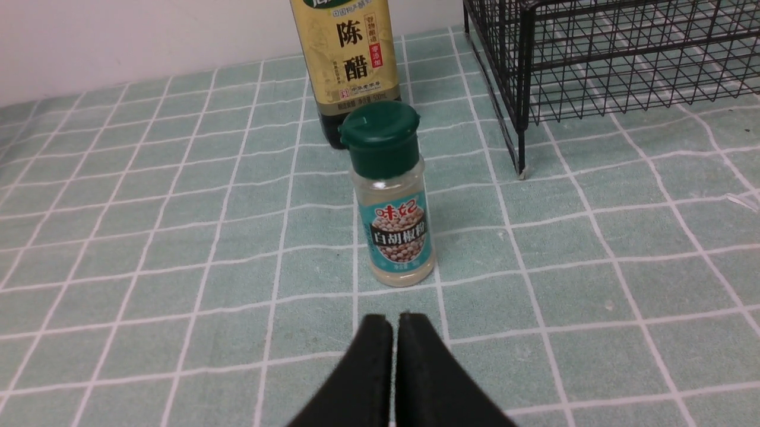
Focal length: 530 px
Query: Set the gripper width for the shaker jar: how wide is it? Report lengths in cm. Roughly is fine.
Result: I'd say 4 cm.
